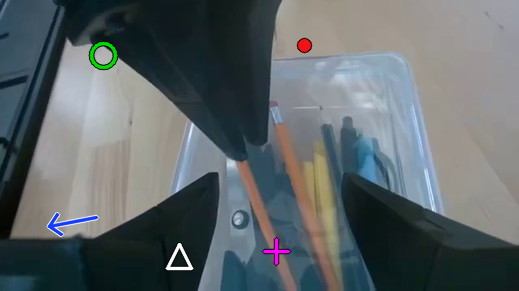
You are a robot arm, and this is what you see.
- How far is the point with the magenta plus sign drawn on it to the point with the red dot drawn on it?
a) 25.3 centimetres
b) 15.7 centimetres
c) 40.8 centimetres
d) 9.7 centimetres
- b) 15.7 centimetres
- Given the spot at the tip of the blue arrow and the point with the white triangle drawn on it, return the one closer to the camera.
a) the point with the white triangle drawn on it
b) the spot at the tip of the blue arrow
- a) the point with the white triangle drawn on it
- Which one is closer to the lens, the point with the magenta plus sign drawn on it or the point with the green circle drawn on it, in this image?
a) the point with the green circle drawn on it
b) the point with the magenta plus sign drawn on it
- b) the point with the magenta plus sign drawn on it
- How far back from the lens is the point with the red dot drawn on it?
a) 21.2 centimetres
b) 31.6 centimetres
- a) 21.2 centimetres
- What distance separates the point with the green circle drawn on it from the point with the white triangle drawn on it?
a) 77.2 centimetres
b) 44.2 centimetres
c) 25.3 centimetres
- c) 25.3 centimetres
